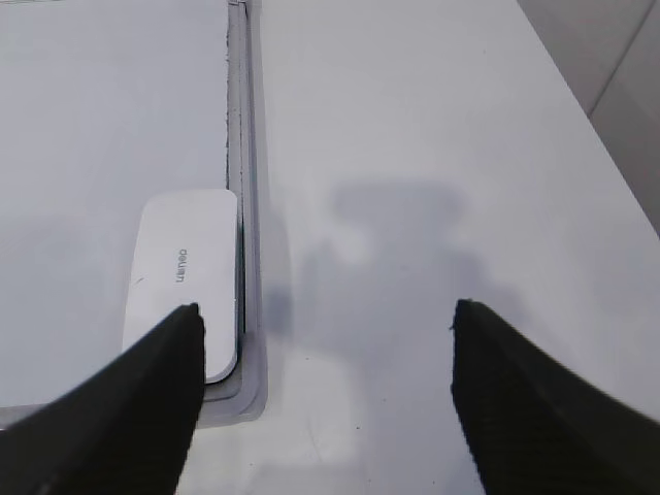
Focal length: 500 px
1. does the eraser fall within 10 inches of gripper tips
(yes/no)
Yes
